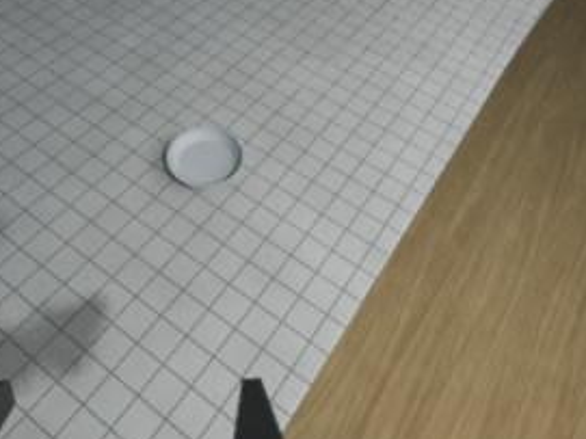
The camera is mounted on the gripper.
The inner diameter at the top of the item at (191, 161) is 0.071m.
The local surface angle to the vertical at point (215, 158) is 90°.
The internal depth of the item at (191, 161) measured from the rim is 0.009m.
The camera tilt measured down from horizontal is 59°.
